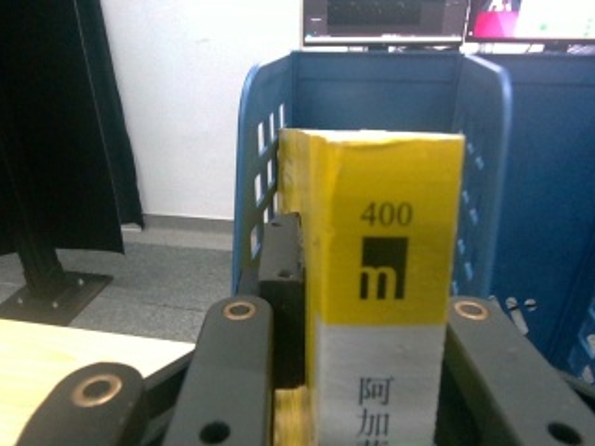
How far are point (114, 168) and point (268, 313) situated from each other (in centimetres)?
193.1

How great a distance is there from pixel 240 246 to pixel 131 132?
1.858 metres

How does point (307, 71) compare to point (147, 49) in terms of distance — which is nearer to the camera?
point (307, 71)

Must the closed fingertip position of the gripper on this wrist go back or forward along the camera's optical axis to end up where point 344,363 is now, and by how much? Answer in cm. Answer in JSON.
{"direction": "back", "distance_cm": 5.5}

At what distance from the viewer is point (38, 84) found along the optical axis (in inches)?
46.85

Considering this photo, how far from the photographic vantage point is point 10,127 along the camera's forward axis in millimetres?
1227

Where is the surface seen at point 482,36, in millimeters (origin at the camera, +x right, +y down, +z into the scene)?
(695, -702, 1508)

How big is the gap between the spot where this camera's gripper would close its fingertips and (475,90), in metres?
0.093

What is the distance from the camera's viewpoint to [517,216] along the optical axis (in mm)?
214

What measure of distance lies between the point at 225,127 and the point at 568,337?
1606 millimetres

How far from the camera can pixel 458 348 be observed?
65 mm

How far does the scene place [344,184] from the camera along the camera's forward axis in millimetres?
50

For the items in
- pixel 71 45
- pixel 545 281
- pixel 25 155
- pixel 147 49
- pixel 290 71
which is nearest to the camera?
pixel 290 71

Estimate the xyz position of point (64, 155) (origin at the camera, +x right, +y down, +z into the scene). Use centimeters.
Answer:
(-74.7, -21.7, 128.5)

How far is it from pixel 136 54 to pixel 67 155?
1.930 feet

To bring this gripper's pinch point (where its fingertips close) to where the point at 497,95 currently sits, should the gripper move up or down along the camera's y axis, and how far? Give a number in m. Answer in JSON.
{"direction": "up", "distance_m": 0.046}

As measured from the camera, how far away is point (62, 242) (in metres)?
1.435

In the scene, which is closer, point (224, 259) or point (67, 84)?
point (67, 84)

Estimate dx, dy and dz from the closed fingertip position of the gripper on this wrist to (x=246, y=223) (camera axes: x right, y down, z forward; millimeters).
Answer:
(-27, -6, 30)

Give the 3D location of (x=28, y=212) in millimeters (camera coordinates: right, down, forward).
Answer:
(-889, -34, 1327)

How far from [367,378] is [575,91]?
19.1 centimetres

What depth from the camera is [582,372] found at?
215mm

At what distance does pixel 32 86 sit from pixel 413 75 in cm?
135.2

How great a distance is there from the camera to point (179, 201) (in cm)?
190.5

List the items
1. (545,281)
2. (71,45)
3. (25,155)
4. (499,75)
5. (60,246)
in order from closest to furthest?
(499,75), (545,281), (71,45), (25,155), (60,246)

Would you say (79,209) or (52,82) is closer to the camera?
(52,82)

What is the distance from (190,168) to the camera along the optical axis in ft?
5.948
